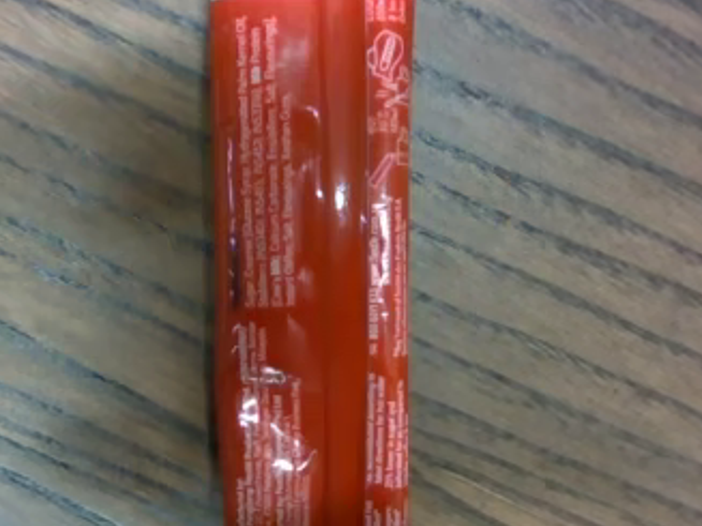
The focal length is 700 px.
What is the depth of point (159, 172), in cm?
10.6
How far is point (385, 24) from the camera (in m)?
0.097
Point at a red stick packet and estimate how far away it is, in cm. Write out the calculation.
Position in the image: (310, 31)
Endpoints: (217, 357), (406, 357)
Span in the image = 406 - 217 = 189 px
Actual span ≈ 2.8 cm
Depth = focal length × actual span / span in the image = 700 × 2.8 / 189 = 10.4 cm
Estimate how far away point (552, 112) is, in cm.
11.0
